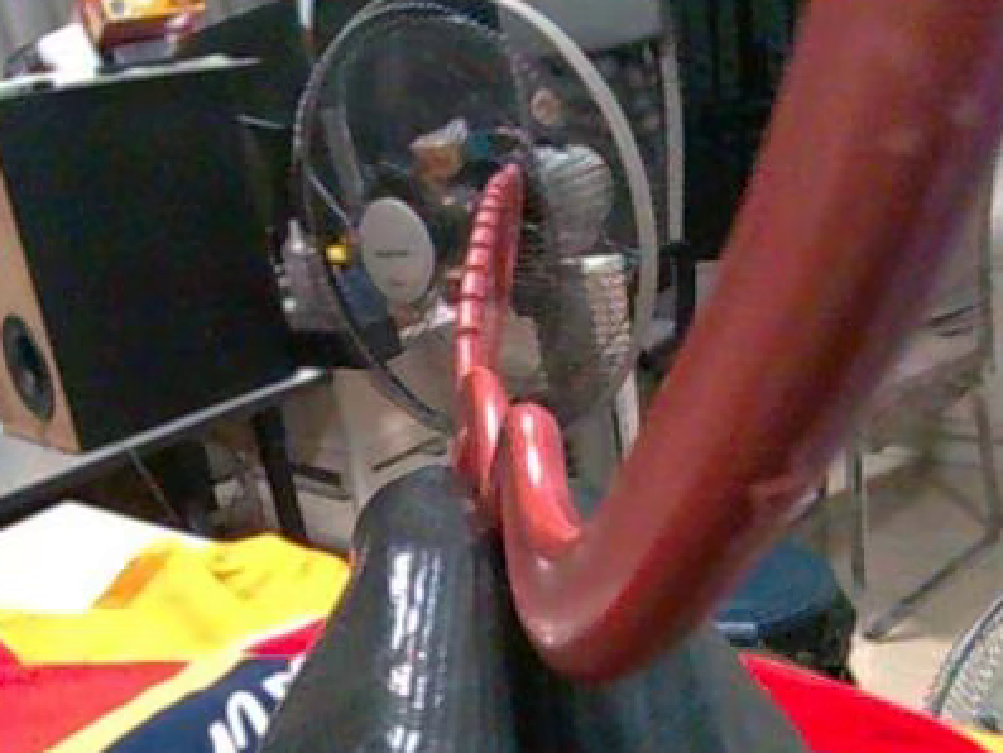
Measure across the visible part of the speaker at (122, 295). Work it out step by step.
True size: about 34.4 cm
Edges: (81, 85), (148, 428)
Size in the image = sqrt((148 - 81)^2 + (428 - 85)^2) = 349 px
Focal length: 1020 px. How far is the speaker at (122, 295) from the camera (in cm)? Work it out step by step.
Distance = focal length * true size / size in the image = 1020 * 34.4 / 349 = 100.5 cm
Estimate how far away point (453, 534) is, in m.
0.077
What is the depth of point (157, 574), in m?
0.618
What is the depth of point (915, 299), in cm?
4.8
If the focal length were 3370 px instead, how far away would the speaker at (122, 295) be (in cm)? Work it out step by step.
Distance = focal length * true size / size in the image = 3370 * 34.4 / 349 = 332.2 cm
